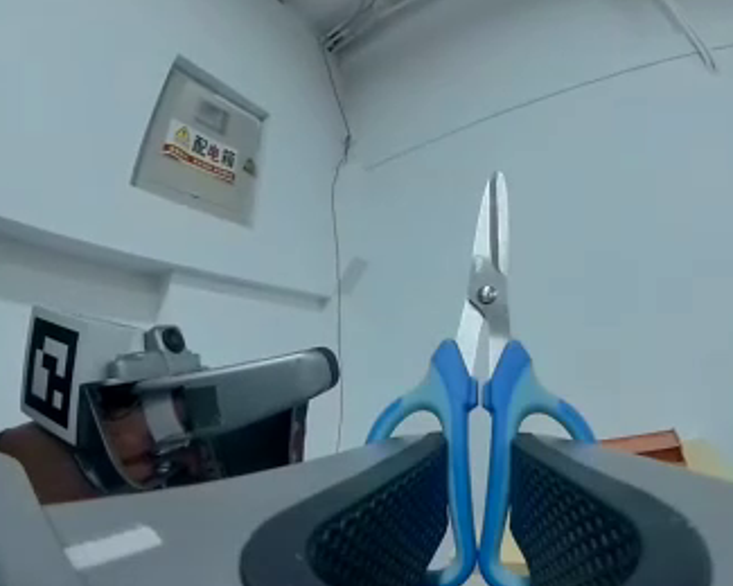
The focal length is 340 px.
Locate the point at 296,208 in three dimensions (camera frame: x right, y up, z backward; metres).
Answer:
(-0.311, 0.360, -1.503)

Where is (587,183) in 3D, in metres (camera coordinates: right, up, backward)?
(0.784, 0.405, -1.017)

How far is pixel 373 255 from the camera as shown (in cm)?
159.4

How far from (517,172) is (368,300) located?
0.85 meters

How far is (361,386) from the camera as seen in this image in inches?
59.61

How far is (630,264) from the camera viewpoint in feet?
2.92

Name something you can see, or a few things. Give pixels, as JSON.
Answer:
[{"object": "scissors", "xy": [481, 415]}]

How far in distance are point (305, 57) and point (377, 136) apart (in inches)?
24.85

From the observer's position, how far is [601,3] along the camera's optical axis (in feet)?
3.38

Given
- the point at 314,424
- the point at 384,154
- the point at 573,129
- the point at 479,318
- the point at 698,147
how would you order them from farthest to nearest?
the point at 384,154 → the point at 314,424 → the point at 573,129 → the point at 698,147 → the point at 479,318

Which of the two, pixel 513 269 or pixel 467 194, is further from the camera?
pixel 467 194

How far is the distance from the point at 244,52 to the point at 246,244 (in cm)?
91.4

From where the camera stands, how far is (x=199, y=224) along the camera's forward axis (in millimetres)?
1181

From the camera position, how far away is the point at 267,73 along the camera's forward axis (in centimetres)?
149.4

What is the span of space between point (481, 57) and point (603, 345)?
4.802 feet

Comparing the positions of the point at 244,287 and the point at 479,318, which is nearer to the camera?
the point at 479,318

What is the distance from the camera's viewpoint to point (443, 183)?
1420 millimetres

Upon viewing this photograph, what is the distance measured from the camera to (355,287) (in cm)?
162.4
